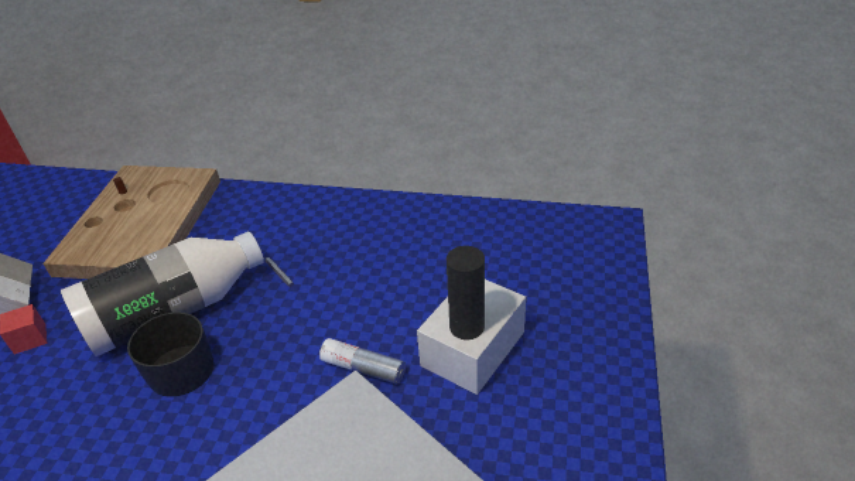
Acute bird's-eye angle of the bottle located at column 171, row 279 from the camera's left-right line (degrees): 34
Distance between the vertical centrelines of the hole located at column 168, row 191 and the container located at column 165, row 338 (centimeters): 23
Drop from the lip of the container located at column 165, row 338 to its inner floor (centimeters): 4
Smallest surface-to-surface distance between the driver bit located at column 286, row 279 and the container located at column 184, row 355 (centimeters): 9
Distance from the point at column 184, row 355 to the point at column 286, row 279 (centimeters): 13
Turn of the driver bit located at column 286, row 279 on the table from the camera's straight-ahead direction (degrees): 35
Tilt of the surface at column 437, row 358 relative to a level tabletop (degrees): 90
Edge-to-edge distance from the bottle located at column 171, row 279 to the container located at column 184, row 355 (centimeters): 1
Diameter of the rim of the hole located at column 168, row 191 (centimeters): 4
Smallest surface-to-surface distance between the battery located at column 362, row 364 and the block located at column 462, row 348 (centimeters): 1
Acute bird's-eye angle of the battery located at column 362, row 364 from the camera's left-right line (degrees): 24
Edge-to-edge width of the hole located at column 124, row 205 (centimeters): 2
